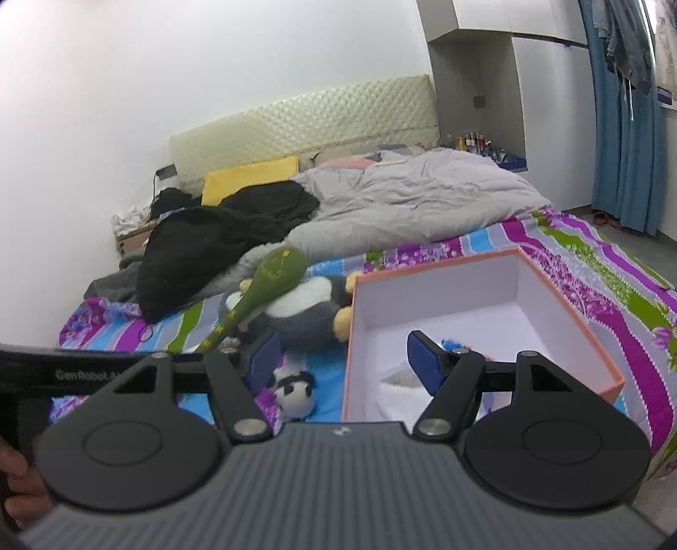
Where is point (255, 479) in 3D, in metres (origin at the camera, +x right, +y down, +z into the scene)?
(-0.015, 0.036, 0.041)

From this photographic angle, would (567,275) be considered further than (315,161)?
No

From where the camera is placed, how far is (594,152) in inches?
64.11

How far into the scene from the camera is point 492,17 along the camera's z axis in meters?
1.20

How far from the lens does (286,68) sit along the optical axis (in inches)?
68.84

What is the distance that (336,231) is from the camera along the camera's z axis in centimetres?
80.4

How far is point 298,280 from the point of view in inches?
22.49

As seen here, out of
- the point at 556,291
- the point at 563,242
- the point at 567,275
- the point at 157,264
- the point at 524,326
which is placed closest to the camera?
the point at 556,291

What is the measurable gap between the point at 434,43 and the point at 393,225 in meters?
1.66

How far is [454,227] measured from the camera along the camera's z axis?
2.610 feet

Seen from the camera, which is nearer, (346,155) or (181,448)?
(181,448)

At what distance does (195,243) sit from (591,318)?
90.5 centimetres

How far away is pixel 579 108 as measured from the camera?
4.849 ft

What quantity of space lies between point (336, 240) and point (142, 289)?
559 mm

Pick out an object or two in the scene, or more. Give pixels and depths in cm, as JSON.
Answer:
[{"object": "box", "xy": [451, 306], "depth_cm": 55.6}]

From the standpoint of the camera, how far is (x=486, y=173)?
3.674ft

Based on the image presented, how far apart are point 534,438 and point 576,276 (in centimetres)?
68.1

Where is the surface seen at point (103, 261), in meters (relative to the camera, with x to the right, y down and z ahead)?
(-1.510, 0.002, 1.548)
